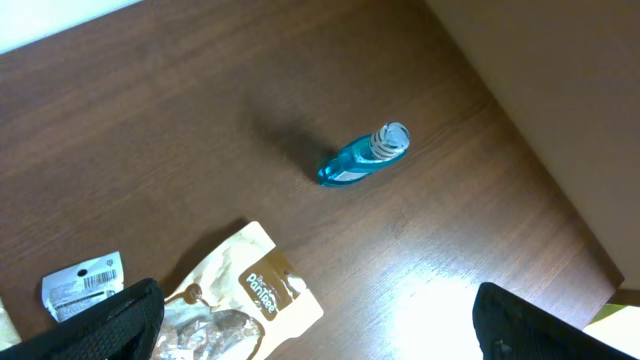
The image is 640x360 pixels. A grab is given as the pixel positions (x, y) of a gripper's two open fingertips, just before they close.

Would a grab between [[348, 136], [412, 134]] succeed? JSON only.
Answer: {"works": true}

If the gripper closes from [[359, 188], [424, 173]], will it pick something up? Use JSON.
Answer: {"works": false, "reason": "misses"}

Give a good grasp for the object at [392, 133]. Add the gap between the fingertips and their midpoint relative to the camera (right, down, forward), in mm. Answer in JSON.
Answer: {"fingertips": [[374, 118], [379, 176]], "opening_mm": 64, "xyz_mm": [63, -34, 341]}

